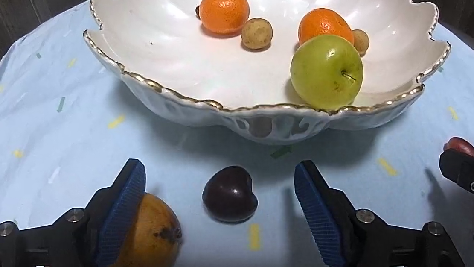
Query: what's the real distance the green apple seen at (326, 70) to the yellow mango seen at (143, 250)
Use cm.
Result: 13.2 cm.
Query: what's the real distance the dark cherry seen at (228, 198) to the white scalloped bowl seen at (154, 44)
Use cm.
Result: 15.6 cm.
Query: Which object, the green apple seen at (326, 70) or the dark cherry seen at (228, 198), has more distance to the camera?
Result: The green apple.
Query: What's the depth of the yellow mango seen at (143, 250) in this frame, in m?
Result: 0.093 m.
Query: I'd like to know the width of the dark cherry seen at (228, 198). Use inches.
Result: 1.0 in.
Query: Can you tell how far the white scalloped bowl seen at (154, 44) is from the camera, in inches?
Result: 8.9 in.
